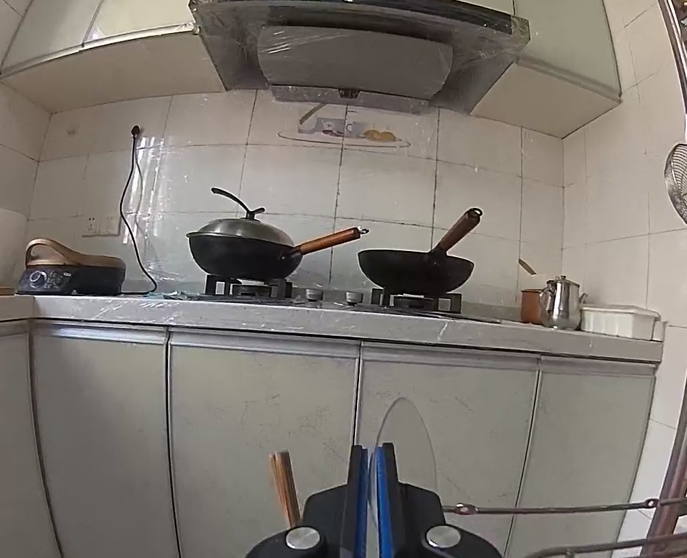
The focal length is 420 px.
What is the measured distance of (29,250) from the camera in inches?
31.69

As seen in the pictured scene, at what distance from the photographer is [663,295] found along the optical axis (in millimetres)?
856

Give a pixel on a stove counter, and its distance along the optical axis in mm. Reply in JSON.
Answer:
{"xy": [310, 314], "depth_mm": 797}

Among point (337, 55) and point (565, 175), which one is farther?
point (565, 175)

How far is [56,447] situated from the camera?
0.764m

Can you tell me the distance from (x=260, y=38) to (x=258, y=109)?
341 mm

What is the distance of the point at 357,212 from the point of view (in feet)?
4.582

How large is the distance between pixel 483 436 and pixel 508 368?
15.8cm

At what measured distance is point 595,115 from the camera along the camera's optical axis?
119.2 cm

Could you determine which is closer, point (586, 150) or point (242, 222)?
point (242, 222)

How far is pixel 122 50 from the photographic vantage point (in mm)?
1041

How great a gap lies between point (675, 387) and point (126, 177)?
1833 mm

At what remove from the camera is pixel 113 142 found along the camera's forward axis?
1372 millimetres

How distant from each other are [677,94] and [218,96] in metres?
1.480

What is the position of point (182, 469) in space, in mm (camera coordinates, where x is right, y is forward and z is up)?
(-354, 776, -393)

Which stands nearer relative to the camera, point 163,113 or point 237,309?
point 237,309

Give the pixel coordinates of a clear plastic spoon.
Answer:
(407, 436)

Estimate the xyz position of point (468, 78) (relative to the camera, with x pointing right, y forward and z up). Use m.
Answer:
(0.397, 1.246, 0.692)

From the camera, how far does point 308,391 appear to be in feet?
2.615
